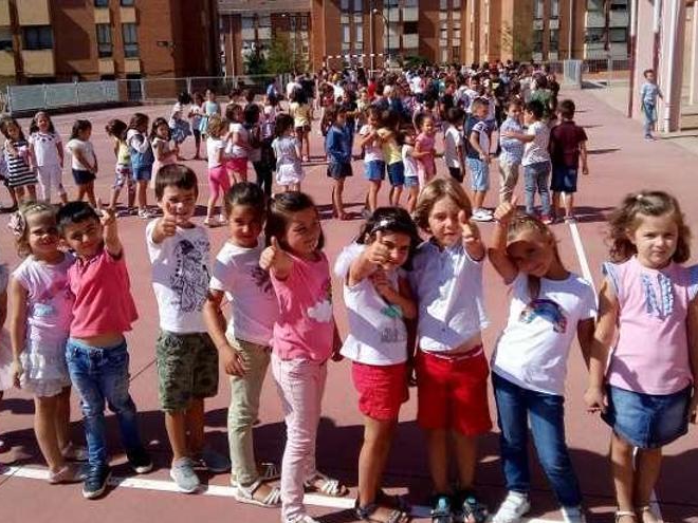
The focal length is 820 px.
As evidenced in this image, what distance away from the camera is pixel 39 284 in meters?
4.08

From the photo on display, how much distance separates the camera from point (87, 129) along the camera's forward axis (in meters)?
11.3

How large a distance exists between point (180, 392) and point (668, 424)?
2.25 m

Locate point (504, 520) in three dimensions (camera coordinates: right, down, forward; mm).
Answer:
(710, 1179, 3743)

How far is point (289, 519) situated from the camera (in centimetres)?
376

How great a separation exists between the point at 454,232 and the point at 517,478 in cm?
119

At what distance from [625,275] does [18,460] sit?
132 inches

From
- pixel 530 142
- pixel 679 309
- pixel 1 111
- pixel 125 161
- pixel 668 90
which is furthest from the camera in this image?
pixel 1 111

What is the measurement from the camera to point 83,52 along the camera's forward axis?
58064 millimetres

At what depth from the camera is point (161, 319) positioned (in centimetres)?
403

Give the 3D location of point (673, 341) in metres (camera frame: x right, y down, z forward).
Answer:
(1.35, 0.34, 3.45)

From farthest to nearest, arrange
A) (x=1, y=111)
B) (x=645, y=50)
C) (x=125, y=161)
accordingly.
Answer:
(x=1, y=111)
(x=645, y=50)
(x=125, y=161)

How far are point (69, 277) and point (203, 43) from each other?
62.2 meters

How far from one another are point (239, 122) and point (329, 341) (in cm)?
867

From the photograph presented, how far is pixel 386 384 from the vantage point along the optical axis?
3.61m

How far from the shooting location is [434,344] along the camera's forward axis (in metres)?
3.62

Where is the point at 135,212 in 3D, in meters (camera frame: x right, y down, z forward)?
(-3.20, -0.73, 12.24)

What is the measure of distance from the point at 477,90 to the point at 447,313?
713 inches

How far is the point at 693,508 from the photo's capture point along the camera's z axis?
12.7ft

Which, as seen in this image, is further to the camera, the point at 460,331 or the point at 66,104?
the point at 66,104

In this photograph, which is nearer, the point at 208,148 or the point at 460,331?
the point at 460,331

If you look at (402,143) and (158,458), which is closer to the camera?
(158,458)

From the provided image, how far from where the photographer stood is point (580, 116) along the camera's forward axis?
27.0 meters
